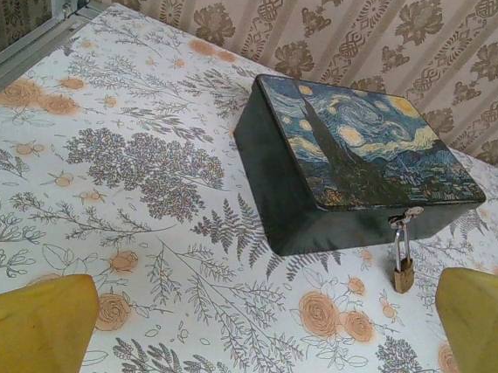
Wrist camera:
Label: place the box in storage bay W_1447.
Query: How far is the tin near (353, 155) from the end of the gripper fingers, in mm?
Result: 264 mm.
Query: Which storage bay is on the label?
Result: Bay W_1447
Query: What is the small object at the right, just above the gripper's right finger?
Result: It is a small brass-coloured padlock.
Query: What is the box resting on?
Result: A floral-patterned surface
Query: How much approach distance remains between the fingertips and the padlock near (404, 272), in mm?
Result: 194 mm.
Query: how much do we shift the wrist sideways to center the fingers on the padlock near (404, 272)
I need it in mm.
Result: 145 mm to the right.
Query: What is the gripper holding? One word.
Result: Nothing
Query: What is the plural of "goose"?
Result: Geese
